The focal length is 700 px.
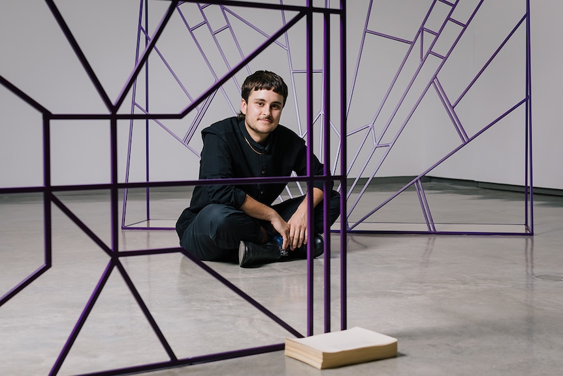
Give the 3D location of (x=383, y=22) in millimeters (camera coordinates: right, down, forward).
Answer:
(1112, -1809, 7688)

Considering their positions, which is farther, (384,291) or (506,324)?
(384,291)

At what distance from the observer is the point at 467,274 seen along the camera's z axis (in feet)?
9.10

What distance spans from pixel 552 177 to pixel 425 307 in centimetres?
420

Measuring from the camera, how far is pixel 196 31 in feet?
23.3

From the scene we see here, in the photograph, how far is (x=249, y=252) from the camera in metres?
2.95

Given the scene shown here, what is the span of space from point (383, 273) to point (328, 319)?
42.0 inches

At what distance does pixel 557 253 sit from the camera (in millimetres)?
3285

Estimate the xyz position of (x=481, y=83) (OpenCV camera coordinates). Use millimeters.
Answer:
(1989, -1038, 6977)

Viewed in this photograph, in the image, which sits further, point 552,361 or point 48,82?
point 48,82

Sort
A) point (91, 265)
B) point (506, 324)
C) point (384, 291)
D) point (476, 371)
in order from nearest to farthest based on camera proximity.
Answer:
point (476, 371) < point (506, 324) < point (384, 291) < point (91, 265)

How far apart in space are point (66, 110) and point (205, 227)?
13.2 ft

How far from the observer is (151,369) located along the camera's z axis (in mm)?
1617

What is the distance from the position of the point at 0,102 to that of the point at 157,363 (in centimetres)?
534

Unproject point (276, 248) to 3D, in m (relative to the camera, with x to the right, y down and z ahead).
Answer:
(-0.02, 0.26, 3.05)

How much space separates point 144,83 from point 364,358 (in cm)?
540

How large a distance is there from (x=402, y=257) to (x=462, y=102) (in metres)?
4.44

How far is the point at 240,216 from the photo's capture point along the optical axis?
9.71 feet

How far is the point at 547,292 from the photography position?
2457 millimetres

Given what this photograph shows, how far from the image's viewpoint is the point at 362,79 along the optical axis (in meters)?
7.59

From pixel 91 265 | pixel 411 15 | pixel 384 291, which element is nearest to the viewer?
pixel 384 291

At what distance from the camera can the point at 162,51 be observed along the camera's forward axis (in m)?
6.88

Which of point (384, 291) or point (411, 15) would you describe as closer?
point (384, 291)
